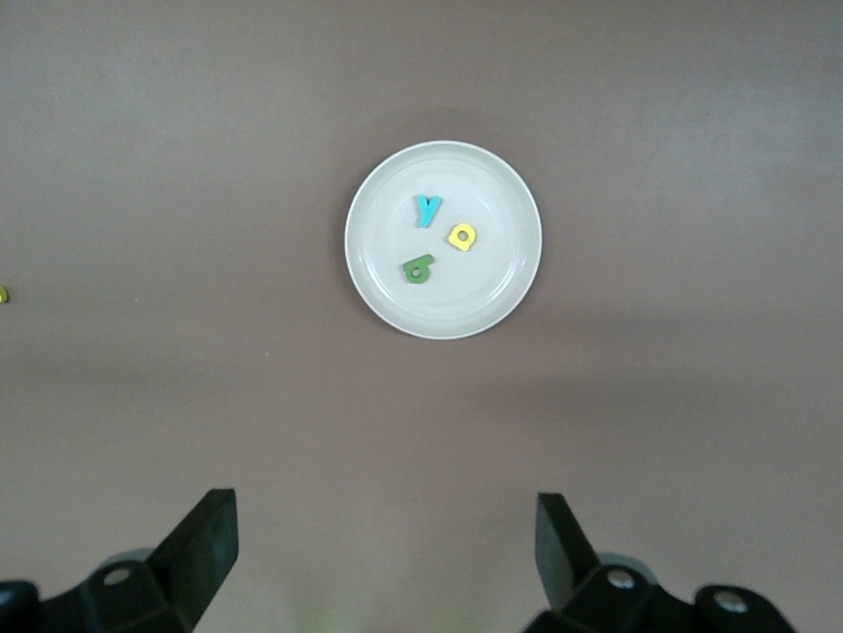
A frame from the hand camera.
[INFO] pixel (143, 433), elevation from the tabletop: 0 mm
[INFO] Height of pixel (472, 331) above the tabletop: 21 mm
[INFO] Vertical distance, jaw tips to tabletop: 394 mm
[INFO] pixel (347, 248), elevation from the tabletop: 25 mm
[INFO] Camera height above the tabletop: 539 mm
